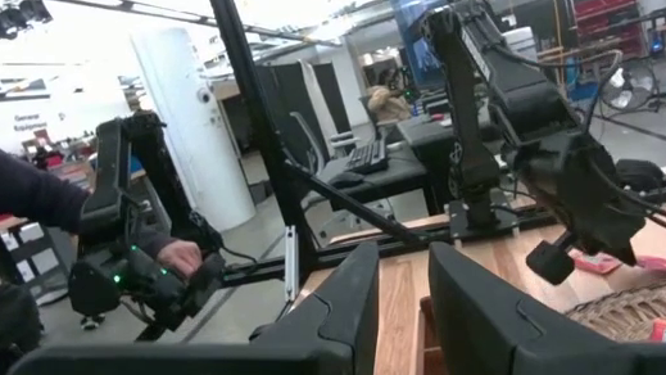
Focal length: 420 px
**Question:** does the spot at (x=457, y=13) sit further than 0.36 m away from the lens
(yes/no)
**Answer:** Yes

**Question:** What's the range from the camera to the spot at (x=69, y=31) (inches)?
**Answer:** 166.1 in

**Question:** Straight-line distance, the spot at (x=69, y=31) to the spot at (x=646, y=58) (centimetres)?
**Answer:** 601.1 cm

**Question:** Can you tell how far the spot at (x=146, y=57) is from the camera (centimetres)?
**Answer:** 383.3 cm

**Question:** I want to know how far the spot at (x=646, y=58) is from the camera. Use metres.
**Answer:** 4.297 m

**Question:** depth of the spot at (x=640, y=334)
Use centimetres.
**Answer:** 42.0 cm

